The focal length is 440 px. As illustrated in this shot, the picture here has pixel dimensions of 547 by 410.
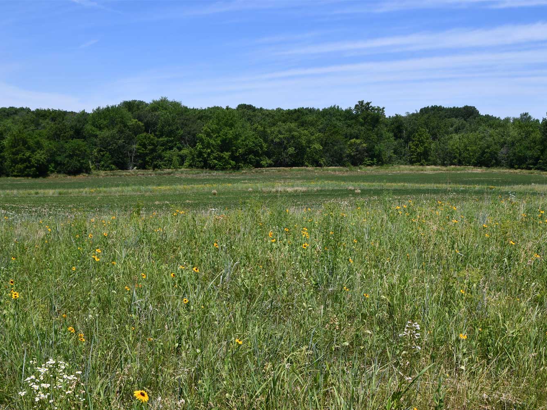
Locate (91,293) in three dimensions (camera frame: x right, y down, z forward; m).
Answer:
(-1.81, 0.88, 4.38)

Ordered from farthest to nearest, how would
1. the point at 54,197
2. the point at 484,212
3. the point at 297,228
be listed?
the point at 54,197, the point at 484,212, the point at 297,228

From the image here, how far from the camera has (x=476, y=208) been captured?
12436 millimetres

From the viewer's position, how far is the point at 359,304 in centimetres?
459

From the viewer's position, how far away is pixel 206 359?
133 inches

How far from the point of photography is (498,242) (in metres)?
6.99

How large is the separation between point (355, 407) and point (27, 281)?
4170mm

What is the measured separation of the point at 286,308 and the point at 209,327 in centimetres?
100

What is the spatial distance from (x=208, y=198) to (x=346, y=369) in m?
31.0

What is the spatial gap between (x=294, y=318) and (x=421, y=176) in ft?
247

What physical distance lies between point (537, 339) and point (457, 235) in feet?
12.9

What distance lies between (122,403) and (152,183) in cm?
5472

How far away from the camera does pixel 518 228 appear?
828cm

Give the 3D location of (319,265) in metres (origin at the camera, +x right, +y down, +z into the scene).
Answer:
(0.58, 0.77, 5.55)

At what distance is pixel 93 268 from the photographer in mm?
5660

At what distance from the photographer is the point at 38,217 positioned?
46.5 feet

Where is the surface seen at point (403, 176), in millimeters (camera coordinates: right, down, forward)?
(22689, -5034, 75759)

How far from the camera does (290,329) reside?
3806mm

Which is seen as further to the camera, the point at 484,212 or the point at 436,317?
the point at 484,212

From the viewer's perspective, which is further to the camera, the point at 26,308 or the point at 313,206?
the point at 313,206

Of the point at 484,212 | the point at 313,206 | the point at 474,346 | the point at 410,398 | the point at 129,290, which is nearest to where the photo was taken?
the point at 410,398

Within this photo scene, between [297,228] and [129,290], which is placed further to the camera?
[297,228]

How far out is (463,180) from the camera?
197ft
